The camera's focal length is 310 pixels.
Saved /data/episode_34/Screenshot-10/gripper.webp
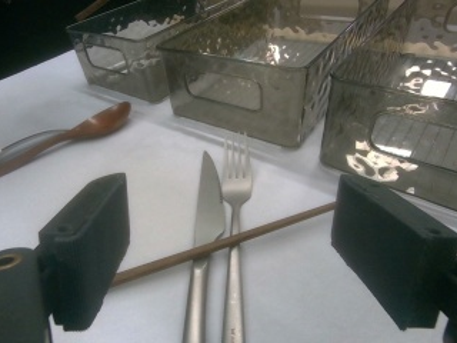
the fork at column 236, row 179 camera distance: 25.7 centimeters
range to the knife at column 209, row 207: 23.4 centimeters
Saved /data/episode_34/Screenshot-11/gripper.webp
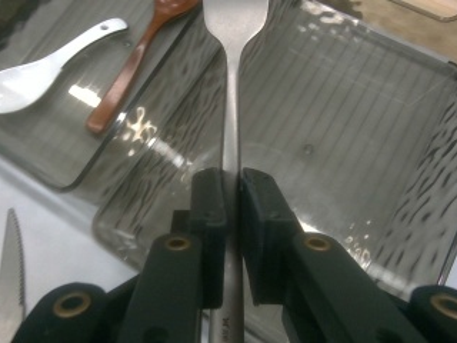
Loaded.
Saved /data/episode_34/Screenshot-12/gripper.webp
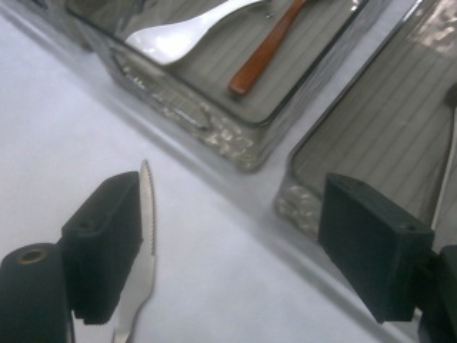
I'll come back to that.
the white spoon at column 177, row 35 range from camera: 25.0 centimeters
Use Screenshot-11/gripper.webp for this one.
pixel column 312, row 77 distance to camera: 26.4 centimeters
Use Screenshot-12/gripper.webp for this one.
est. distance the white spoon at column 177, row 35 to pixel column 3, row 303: 24.1 centimeters
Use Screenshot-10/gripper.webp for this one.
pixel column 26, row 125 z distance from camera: 35.7 centimeters
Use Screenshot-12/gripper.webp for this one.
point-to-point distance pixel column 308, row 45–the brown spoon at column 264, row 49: 3.8 centimeters
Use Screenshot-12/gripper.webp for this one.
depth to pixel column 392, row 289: 7.3 centimeters
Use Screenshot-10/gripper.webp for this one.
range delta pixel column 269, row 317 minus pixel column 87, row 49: -21.2 centimeters
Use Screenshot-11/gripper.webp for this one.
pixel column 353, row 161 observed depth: 24.4 centimeters
